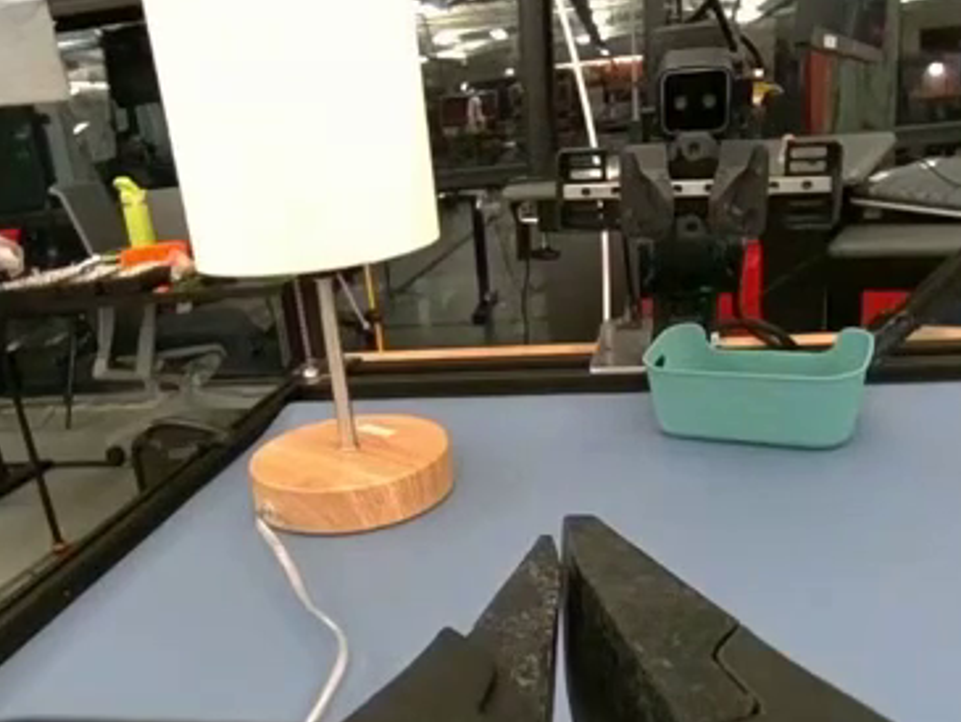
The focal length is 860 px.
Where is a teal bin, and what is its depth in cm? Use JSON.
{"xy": [764, 396], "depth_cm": 60.3}
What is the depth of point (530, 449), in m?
0.653
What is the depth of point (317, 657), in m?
0.421
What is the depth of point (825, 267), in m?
1.022
